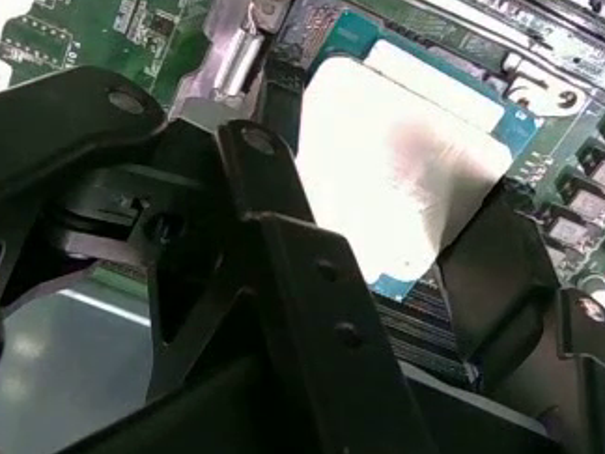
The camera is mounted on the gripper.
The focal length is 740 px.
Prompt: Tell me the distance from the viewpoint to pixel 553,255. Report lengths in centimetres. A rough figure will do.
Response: 22 centimetres

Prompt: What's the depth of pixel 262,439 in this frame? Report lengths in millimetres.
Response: 72 millimetres

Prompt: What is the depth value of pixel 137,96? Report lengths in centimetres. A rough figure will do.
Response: 11 centimetres

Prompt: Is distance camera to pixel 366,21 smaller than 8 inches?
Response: yes

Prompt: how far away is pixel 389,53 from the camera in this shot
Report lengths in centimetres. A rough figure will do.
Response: 13 centimetres

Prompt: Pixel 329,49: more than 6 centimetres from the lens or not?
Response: yes

